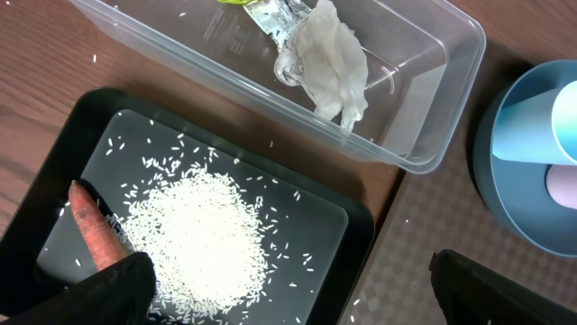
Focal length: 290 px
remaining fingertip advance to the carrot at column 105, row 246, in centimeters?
~11.5 cm.
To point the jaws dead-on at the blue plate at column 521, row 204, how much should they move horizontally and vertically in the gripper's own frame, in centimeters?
26.8 cm right, then 11.8 cm down.
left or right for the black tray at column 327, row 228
Right.
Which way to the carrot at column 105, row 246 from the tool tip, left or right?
Left.
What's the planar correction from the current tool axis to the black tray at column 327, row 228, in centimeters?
3.8 cm right, then 11.9 cm down.
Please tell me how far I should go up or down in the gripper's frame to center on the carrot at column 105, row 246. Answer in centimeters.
9.7 cm down.
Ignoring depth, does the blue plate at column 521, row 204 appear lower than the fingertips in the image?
No.
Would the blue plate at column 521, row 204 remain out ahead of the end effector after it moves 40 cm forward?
No.
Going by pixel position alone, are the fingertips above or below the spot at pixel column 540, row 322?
Above.
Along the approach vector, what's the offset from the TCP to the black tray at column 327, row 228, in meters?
~0.167 m.
